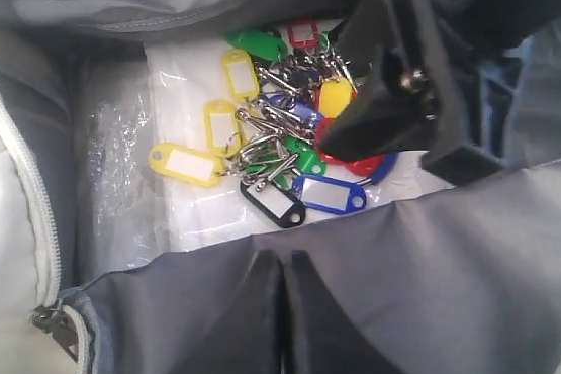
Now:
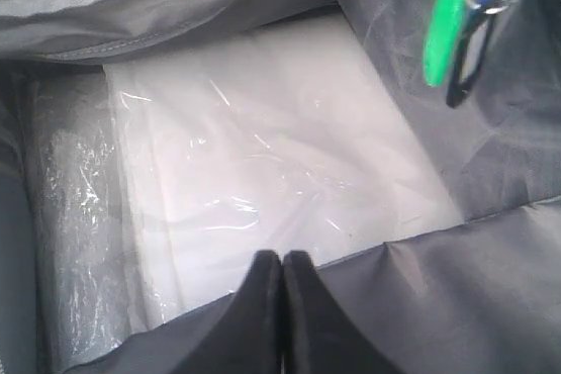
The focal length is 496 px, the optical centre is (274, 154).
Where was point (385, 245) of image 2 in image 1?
[393, 203]
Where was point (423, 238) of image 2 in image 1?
[429, 196]
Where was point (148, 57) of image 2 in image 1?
[185, 42]
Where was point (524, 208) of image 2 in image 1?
[522, 170]
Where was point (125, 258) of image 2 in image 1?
[155, 208]
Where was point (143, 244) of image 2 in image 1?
[172, 200]
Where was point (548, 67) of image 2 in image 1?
[546, 46]
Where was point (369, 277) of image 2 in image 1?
[378, 229]
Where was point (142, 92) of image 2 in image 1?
[178, 72]
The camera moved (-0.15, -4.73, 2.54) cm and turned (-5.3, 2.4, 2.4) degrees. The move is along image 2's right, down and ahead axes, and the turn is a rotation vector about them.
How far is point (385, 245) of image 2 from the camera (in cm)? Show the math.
Same point in image 1: (393, 203)
Lens distortion: small
Corrected for the turn = (393, 203) rotated by (5.3, -2.4, -2.4) degrees = (372, 152)
Parallax in y = 152 - 245 = -93 px
Pixels from centre = 152 - 154 = -2 px
Depth = (focal length × move down - pixels from centre × move ahead) / parallax = (496 × (-4.73) - (-2) × 2.54) / (-93) = (-2346.08 - (-5.08)) / (-93) = -2341 / (-93) = 25.2 cm
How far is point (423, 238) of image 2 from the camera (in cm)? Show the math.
Same point in image 1: (429, 196)
Lens distortion: small
Corrected for the turn = (429, 196) rotated by (5.3, -2.4, -2.4) degrees = (407, 144)
Parallax in y = 144 - 238 = -94 px
Pixels from centre = 144 - 154 = -10 px
Depth = (focal length × move down - pixels from centre × move ahead) / parallax = (496 × (-4.73) - (-10) × 2.54) / (-94) = (-2346.08 - (-25.4)) / (-94) = -2320.68 / (-94) = 24.7 cm
